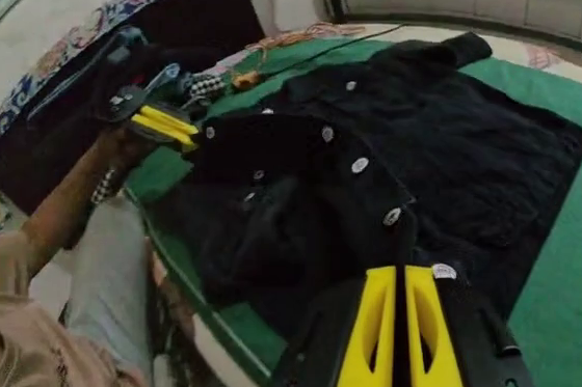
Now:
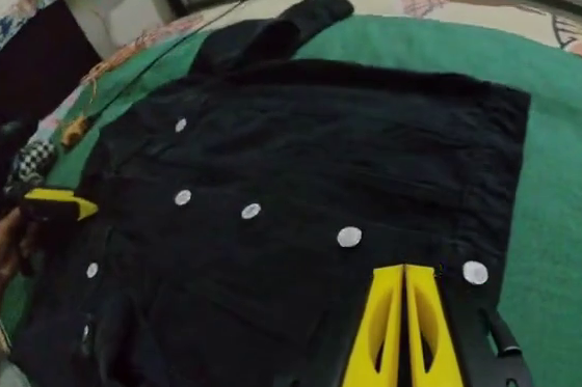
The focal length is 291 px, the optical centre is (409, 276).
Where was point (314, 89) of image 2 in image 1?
[461, 99]
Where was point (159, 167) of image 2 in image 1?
[341, 116]
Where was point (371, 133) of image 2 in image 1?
[496, 132]
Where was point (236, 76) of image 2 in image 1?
[405, 77]
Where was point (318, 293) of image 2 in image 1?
[446, 202]
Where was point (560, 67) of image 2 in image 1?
out of view
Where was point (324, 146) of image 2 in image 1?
[465, 132]
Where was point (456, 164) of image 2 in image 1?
[547, 160]
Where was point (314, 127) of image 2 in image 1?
[459, 120]
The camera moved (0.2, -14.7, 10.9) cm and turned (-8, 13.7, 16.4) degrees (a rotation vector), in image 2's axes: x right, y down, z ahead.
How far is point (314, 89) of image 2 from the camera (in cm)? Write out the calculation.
Same point in image 1: (461, 99)
Lens distortion: too large to triangulate
Estimated depth ≈ 30.1 cm
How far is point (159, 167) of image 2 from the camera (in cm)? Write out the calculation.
Same point in image 1: (341, 116)
Lens distortion: too large to triangulate
Estimated depth ≈ 26.4 cm
